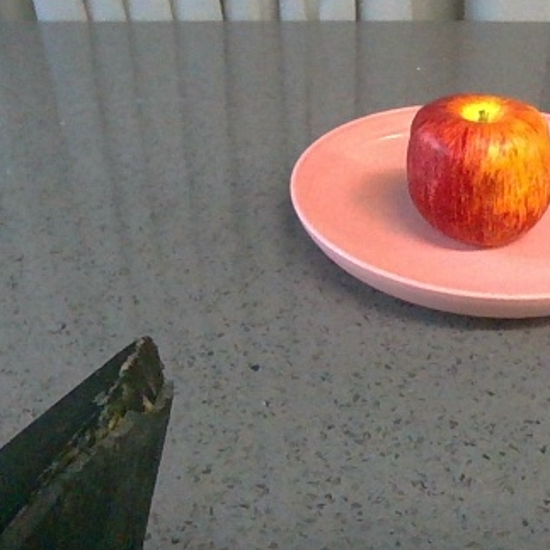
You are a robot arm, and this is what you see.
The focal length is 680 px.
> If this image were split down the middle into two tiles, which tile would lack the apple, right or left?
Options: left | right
left
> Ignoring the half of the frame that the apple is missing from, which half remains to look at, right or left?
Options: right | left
right
